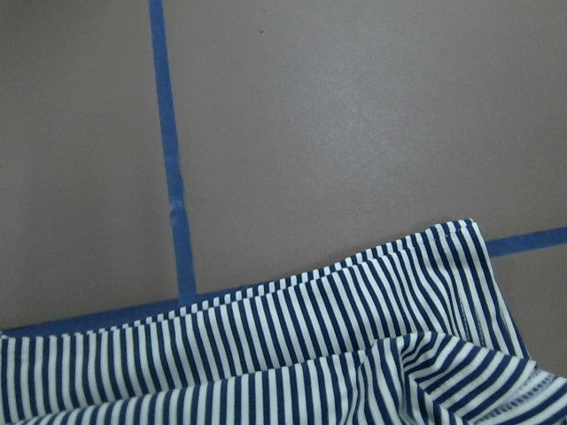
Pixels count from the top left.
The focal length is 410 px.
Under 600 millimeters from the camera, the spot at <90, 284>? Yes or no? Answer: Yes.
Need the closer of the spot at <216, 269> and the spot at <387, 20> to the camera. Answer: The spot at <216, 269> sits closer.
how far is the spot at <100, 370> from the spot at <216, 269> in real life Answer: About 76 millimeters, straight-line.
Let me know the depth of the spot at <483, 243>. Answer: The spot at <483, 243> sits about 220 millimeters away.
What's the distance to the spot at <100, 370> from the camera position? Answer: The spot at <100, 370> sits about 203 millimeters away.
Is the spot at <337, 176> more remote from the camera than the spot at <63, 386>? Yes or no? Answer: Yes.
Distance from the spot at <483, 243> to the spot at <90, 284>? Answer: Close to 216 millimeters.
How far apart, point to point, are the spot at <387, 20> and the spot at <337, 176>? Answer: Looks like 135 millimeters.
